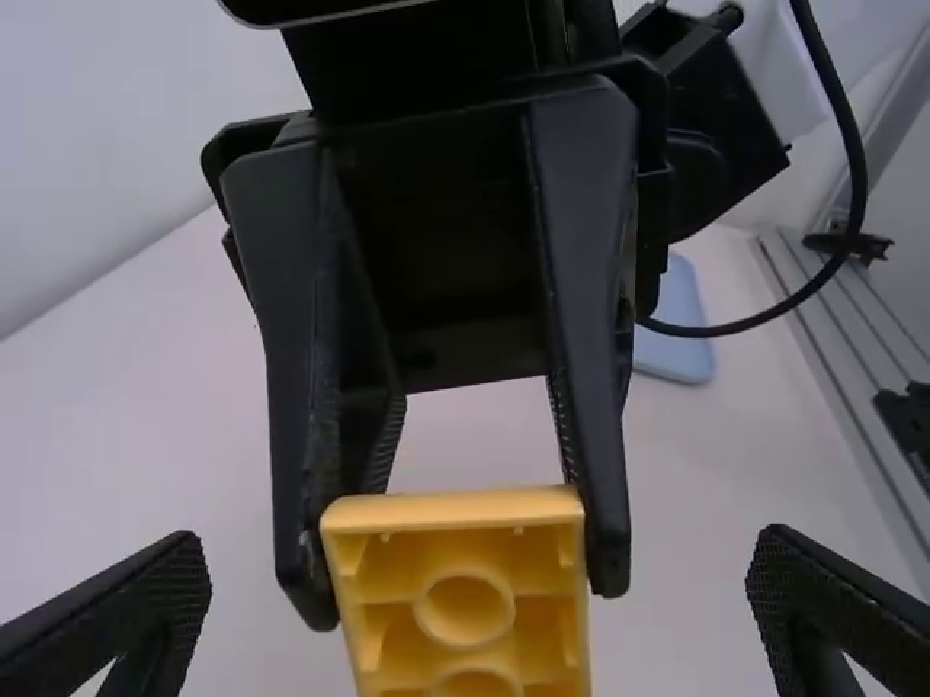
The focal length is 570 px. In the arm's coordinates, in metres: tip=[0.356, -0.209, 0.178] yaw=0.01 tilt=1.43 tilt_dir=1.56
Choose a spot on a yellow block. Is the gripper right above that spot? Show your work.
Yellow block: at (462, 601)
Spot straight below the gripper: below the image
Offset right in the image: about -0.004 m
Offset up in the image: about -0.017 m (as if seen from straight overhead; perspective puts the point's pixel above the landing spot)
Image right, in the arm's axes = (cos(yaw), sin(yaw)) = (cos(0.01), sin(0.01)) = (1.000, 0.010)
Image up, in the arm's axes = (-sin(yaw), cos(yaw)) = (-0.010, 1.000)
Move = offset right * image right + offset up * image up = -0.004 * (1.000, 0.010) + (-0.017) * (-0.010, 1.000) = (-0.004, -0.017) m
Goal = tip + move = (0.356, -0.209) + (-0.004, -0.017) = (0.352, -0.226) m
Length of the move = sqrt((-0.004)^2 + (-0.017)^2) = 0.017 m
Lined up (within 0.02 m)? 0.017 < 0.02, so yes
